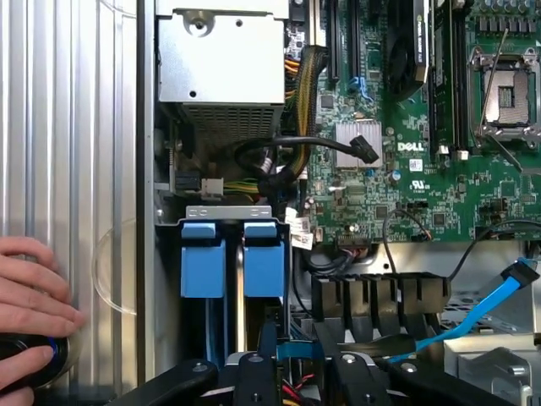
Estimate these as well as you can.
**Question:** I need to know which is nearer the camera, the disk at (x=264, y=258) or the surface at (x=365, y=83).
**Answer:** disk at (x=264, y=258)

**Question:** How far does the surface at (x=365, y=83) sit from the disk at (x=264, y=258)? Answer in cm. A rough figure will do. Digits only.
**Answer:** 23

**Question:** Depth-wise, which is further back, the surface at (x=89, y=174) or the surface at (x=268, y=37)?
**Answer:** surface at (x=89, y=174)

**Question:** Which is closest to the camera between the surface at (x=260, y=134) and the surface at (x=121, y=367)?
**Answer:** surface at (x=260, y=134)

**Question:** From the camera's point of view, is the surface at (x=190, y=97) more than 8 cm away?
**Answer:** yes

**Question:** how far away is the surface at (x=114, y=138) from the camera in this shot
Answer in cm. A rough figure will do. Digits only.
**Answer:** 33

